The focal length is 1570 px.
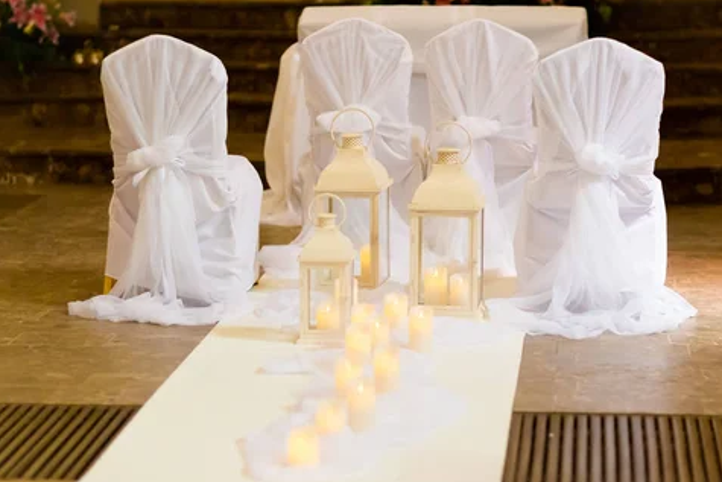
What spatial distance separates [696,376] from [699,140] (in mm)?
4381

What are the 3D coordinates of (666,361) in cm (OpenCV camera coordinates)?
(105, 41, 539)

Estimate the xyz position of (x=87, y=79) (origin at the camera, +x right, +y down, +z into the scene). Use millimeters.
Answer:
(-1748, -1029, 10095)

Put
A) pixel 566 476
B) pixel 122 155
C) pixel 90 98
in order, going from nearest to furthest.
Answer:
pixel 566 476, pixel 122 155, pixel 90 98

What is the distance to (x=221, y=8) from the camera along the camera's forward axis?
10.6 m

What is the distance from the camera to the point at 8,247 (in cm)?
743

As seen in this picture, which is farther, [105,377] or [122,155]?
[122,155]

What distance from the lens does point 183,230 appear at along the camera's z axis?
238 inches

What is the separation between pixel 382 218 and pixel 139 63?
3.63 ft

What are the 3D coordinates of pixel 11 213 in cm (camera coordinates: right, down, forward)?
(-183, -14, 829)

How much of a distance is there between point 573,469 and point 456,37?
8.63 feet

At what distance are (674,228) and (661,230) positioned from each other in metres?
1.72

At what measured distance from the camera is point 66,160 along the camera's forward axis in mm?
9155

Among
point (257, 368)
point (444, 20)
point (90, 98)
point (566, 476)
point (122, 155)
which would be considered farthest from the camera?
point (90, 98)

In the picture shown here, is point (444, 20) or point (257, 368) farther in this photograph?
point (444, 20)

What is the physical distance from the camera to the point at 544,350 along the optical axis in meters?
5.51

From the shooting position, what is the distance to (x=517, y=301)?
6012 mm

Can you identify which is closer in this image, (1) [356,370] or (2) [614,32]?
(1) [356,370]

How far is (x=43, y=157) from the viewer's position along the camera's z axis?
30.1 ft

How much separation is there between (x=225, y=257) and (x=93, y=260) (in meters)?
1.11

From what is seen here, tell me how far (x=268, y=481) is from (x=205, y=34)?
6.62m

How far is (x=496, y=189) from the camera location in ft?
22.7

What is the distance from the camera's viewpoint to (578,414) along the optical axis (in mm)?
4842
